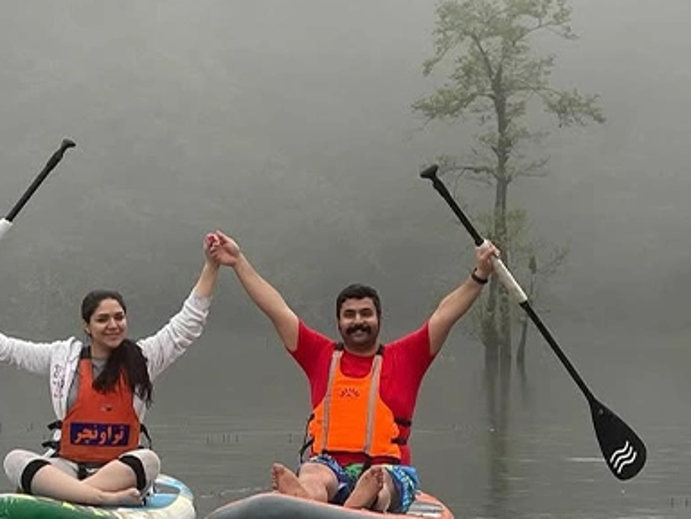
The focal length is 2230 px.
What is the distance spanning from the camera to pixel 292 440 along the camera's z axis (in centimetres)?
2890

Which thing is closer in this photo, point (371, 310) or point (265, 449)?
point (371, 310)

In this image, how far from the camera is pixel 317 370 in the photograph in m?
16.7

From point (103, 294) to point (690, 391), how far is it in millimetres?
29966

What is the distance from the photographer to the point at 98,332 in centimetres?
1689

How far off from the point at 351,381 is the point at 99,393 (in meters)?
1.93

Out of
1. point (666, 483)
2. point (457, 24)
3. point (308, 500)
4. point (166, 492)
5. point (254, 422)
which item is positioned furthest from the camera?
point (457, 24)

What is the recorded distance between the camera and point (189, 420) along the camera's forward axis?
3285 centimetres

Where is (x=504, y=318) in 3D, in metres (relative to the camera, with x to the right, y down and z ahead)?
(4.20, 1.55, 59.04)

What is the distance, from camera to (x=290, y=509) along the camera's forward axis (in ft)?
49.3

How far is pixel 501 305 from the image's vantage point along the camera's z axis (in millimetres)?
58666

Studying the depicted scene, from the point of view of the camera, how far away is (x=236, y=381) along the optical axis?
163 feet

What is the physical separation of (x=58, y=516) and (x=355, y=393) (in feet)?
7.90

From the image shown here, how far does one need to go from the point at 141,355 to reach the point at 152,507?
1.16m

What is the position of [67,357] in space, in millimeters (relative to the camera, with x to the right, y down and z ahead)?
(-2118, 747, 16873)

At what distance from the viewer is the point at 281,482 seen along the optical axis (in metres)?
15.5

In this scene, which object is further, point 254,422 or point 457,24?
point 457,24

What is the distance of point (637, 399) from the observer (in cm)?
4165

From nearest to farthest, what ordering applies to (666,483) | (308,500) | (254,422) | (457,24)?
(308,500)
(666,483)
(254,422)
(457,24)

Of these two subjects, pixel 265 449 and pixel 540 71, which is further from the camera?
pixel 540 71

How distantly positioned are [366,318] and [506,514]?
3.89 meters

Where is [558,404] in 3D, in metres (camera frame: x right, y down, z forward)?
(3.69, 2.51, 38.75)

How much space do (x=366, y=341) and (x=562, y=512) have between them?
4.21m
